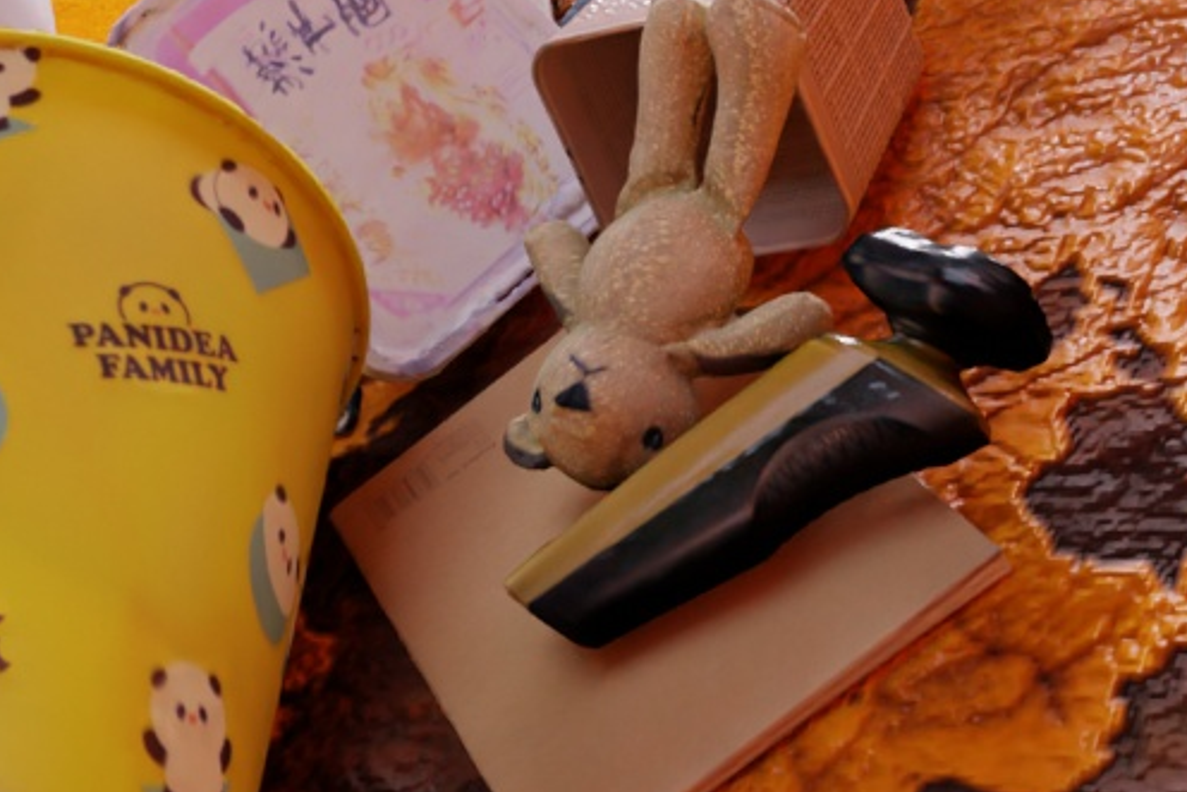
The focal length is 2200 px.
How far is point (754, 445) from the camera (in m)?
0.580
